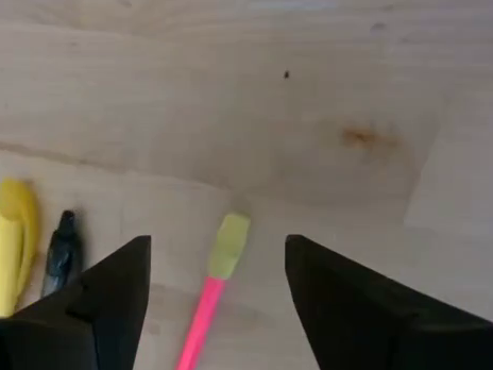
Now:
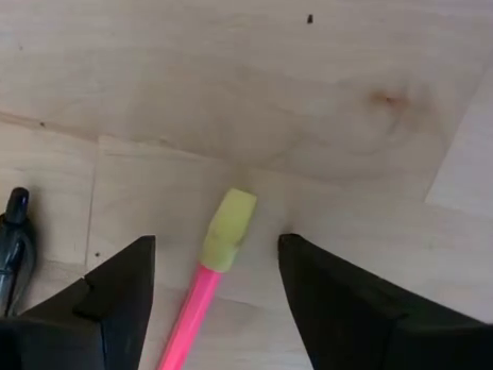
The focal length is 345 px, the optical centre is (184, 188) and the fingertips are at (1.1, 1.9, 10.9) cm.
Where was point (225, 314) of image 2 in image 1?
[232, 317]
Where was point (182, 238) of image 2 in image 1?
[192, 251]
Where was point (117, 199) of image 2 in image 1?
[141, 218]
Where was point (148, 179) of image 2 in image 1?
[163, 203]
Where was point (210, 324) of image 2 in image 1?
[222, 323]
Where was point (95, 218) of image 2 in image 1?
[124, 233]
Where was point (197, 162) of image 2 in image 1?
[200, 189]
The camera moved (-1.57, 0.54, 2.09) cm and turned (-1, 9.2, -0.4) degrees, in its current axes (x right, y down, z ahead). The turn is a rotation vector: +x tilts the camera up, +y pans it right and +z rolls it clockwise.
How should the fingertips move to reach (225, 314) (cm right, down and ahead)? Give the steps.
In image 1: (232, 317)
Lens distortion: small
With the camera's turn undone = (232, 317) rotated by (1, -9.2, 0.4) degrees = (175, 309)
Shift in x = 175 - 225 = -50 px
Pixels from centre = 175 - 184 = -9 px
Depth = (focal length * move right - pixels from centre * move ahead) / shift = (345 * (-1.57) - (-9) * 2.09) / (-50) = (-541.65 - (-18.81)) / (-50) = -522.84 / (-50) = 10.5 cm
Right of the camera = (x - centre x) * depth / focal length = (225 - 184) * 10.5 / 345 = 1.2 cm
Down from the camera = (y - centre y) * depth / focal length = (314 - 188) * 10.5 / 345 = 3.8 cm
Offset = (right, down, depth) - fingertips = (1.2, 3.8, 10.5) - (1.1, 1.9, 10.9) = (0.1, 1.9, -0.4) cm
If I closed now, would that point be between the fingertips? maybe
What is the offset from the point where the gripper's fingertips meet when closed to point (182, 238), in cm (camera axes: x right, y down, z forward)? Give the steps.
In image 1: (192, 251)
Lens distortion: small
With the camera's turn undone = (192, 251) rotated by (1, -9.2, 0.4) degrees = (136, 245)
Shift in x = 136 - 182 = -46 px
Pixels from centre = 136 - 184 = -48 px
Depth = (focal length * move right - pixels from centre * move ahead) / shift = (345 * (-1.57) - (-48) * 2.09) / (-46) = (-541.65 - (-100.32)) / (-46) = -441.33 / (-46) = 9.6 cm
Right of the camera = (x - centre x) * depth / focal length = (182 - 184) * 9.6 / 345 = -0.1 cm
Down from the camera = (y - centre y) * depth / focal length = (238 - 188) * 9.6 / 345 = 1.4 cm
Offset = (right, down, depth) - fingertips = (-0.1, 1.4, 9.6) - (1.1, 1.9, 10.9) = (-1.2, -0.5, -1.3) cm
If I closed now, would that point be between the fingertips? yes
